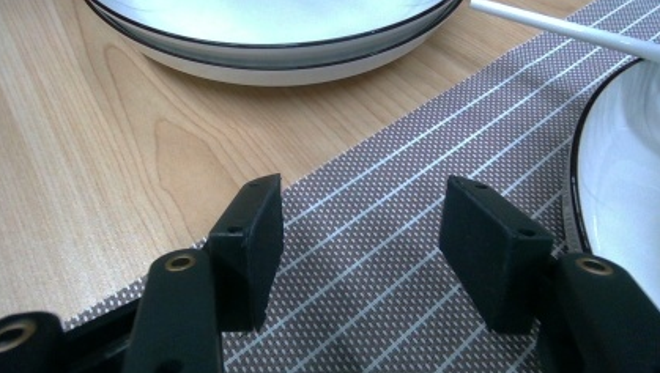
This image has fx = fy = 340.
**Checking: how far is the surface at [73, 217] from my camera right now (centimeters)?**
11.8 cm.

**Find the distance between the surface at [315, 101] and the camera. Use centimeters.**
15.1 cm.

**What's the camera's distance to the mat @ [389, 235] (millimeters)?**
119 mm.

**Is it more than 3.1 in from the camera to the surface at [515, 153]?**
Yes.

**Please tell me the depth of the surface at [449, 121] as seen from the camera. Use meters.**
0.147 m.

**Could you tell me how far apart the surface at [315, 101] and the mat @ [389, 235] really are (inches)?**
2.7 in.

